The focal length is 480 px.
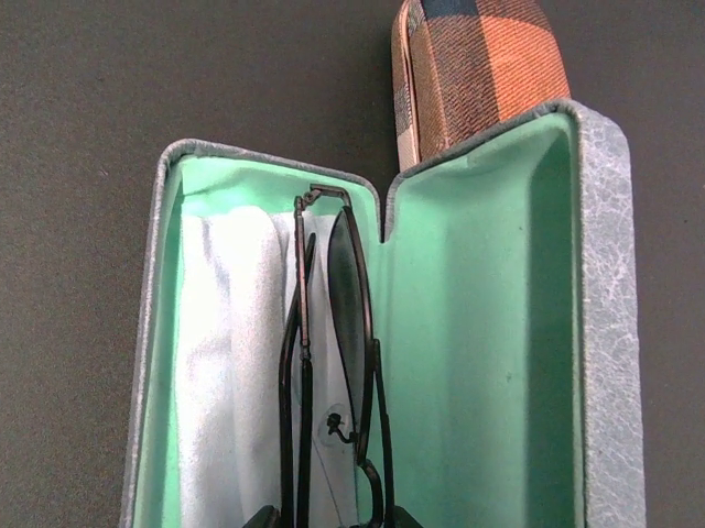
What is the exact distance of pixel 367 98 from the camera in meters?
0.174

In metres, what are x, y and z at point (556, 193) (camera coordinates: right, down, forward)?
(0.041, -0.015, 0.100)

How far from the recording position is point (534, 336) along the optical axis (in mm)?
106

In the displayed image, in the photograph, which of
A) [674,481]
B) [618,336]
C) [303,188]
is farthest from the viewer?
[674,481]

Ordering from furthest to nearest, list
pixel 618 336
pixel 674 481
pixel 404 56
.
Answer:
pixel 674 481
pixel 404 56
pixel 618 336

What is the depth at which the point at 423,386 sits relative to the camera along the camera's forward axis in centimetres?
13.3

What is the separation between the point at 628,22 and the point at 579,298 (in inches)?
10.33

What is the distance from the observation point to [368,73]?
0.577 ft

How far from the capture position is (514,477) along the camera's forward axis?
0.108 m

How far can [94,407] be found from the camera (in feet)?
0.381

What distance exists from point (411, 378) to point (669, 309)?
0.186 meters

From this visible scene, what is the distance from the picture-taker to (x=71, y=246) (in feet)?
0.388

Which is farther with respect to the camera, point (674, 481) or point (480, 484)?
point (674, 481)

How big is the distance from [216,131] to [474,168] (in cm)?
7.7

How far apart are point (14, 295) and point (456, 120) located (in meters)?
0.132

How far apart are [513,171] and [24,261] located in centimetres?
12.0

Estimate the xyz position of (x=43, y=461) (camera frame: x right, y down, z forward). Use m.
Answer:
(-0.074, 0.047, 0.109)

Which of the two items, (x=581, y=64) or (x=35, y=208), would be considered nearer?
(x=35, y=208)

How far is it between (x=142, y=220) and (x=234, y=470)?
0.071 metres

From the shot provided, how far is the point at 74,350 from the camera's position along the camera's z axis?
11.5 centimetres

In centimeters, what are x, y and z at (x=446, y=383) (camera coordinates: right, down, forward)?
(2.5, 3.1, 12.7)

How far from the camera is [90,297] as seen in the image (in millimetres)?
119

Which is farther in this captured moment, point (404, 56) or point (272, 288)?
point (404, 56)
